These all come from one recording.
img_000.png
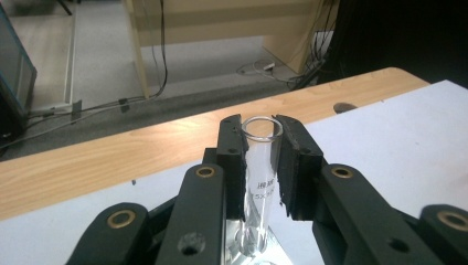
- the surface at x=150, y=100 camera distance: 1.53 meters.
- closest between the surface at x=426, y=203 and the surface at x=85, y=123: The surface at x=426, y=203.
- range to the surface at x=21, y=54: 1.40 meters.
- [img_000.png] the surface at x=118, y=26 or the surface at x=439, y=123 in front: The surface at x=439, y=123.
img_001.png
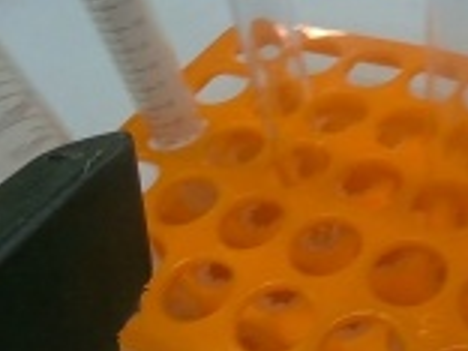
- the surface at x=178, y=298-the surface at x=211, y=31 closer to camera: The surface at x=178, y=298.
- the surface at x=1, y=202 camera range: 0.08 meters.
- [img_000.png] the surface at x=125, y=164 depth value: 0.29 meters.
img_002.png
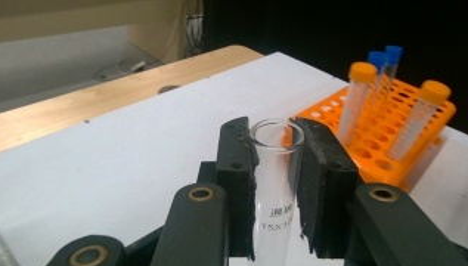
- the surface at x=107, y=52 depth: 2.08 meters.
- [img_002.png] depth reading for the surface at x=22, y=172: 0.30 meters.
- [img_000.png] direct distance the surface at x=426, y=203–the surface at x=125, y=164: 0.34 meters.
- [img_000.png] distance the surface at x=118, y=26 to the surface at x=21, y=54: 1.22 meters.
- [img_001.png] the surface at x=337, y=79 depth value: 0.20 meters.
